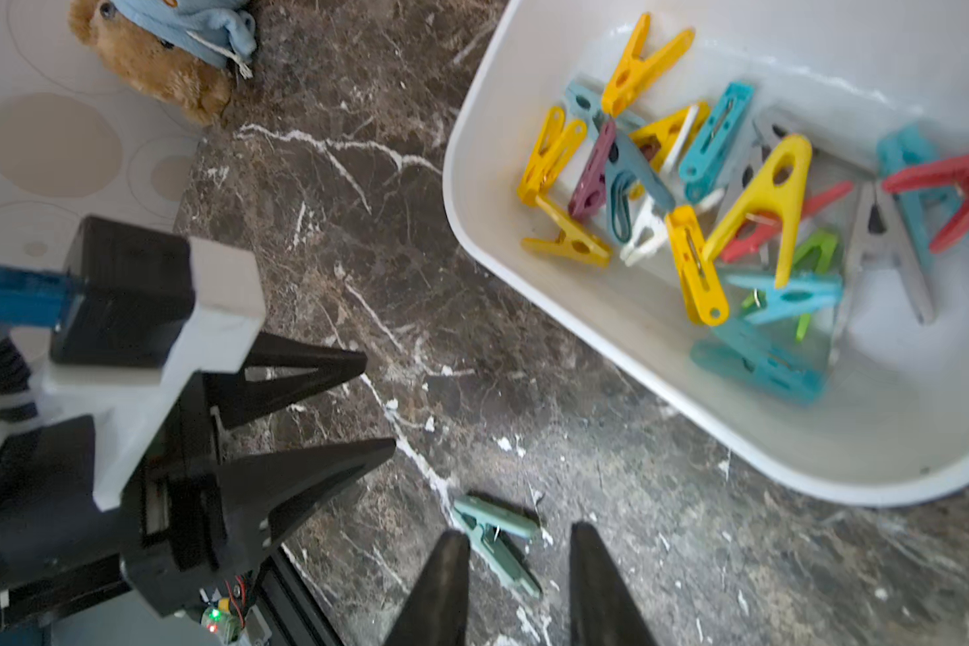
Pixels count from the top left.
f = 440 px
[request] Estimate the distance from the camera to the dark-teal clothespin near column 485, row 519. Measure in cm.
[reply] 27.4 cm
[request] In the tool frame, what's the up/down move from the current aim to the yellow clothespin near column 639, row 72 in cm?
[reply] 8.3 cm up
[request] Forward distance along the gripper's axis, fingertips to the yellow clothespin near column 639, row 72 in cm?
[reply] 19.7 cm
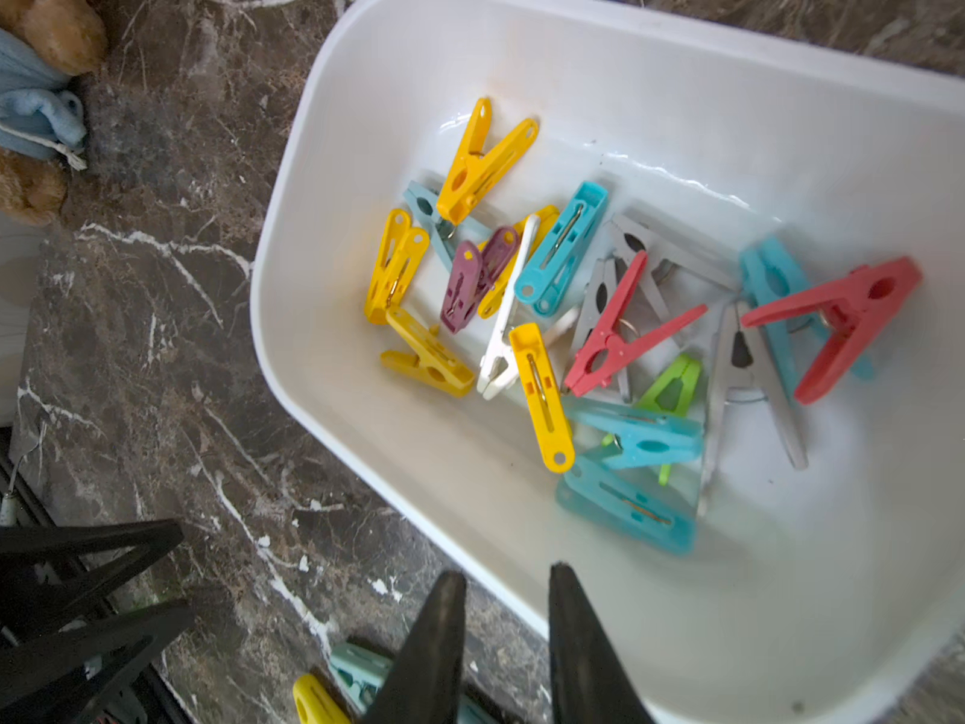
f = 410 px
[request] Estimate the distance from the camera to the teal clothespin near column 645, row 511. Measure in cm.
[reply] 15.9 cm
[request] In the tool frame, what's the up/down move from the current aim to the yellow clothespin near column 535, row 373 in cm?
[reply] 1.1 cm up
[request] Forward distance along the gripper's axis, fingertips to the yellow clothespin near column 535, row 373 in cm?
[reply] 8.1 cm
